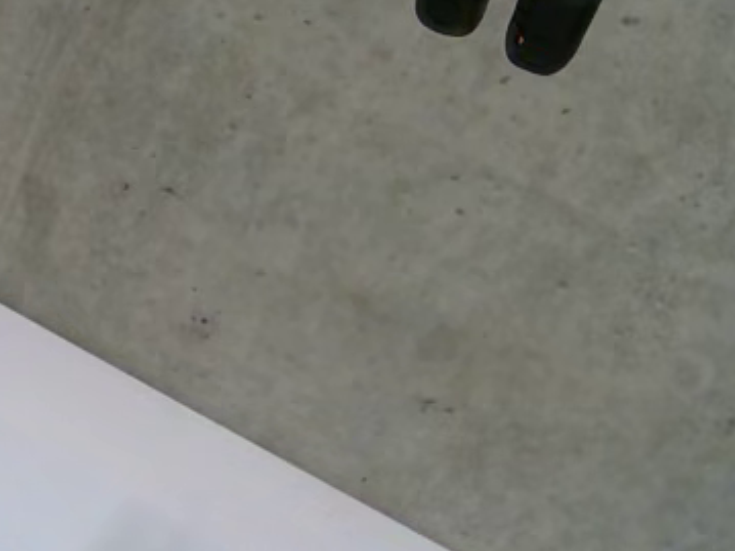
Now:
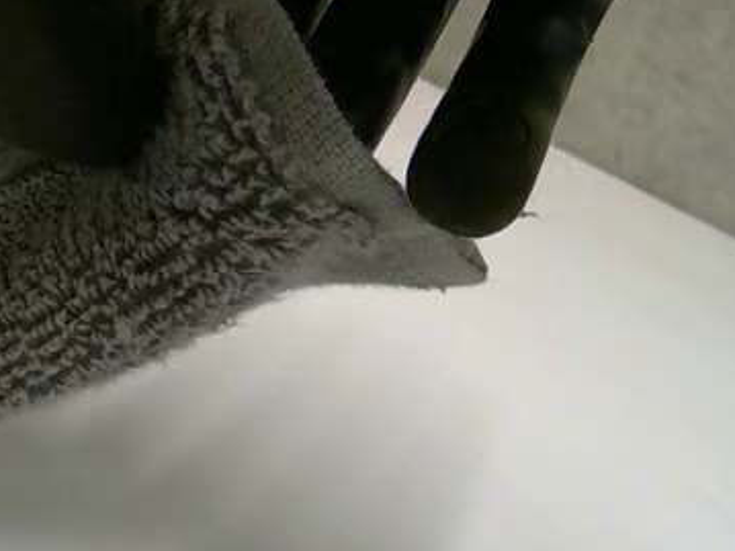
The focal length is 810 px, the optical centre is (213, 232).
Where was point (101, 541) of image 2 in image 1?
out of view
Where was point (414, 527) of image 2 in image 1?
out of view
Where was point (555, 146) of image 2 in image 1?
[195, 410]
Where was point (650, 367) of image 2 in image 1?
out of view
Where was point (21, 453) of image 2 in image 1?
out of view
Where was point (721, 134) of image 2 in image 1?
[322, 404]
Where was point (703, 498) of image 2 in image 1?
out of view
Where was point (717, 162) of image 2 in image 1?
[321, 427]
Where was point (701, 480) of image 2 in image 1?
out of view
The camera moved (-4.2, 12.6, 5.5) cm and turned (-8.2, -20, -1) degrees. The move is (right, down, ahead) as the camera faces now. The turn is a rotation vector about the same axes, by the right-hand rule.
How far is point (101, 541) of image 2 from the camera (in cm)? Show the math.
In image 1: out of view, so can't triangulate
Depth by eye ≈ 27.7 cm
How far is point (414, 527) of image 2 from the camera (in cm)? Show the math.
In image 1: out of view, so can't triangulate
Depth by eye ≈ 31.5 cm
